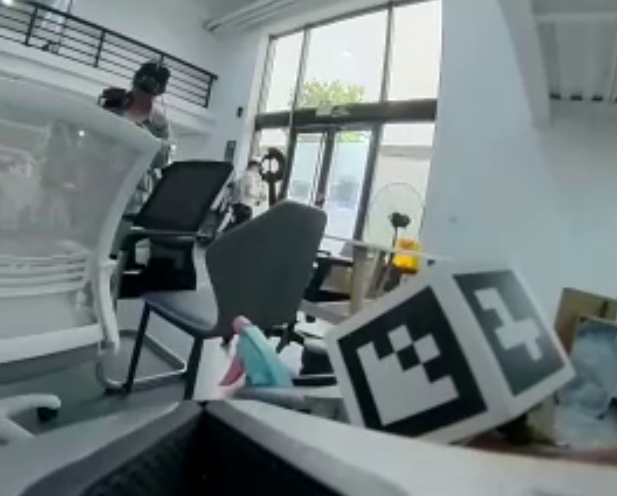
Estimate depth: point (372, 76).
Answer:
4.62 m.
Need the farther of point (153, 71) and point (204, 94) from the camera.
Answer:
Point (204, 94).
whether point (171, 176) is farther from the viewer than point (286, 99)
Answer yes or no.
Answer:
No.
How far does point (396, 52) lie from the point of view of this shot?
Answer:
4.41 m.
What distance is point (106, 1) from the camera at?
Answer:
4.01 m.
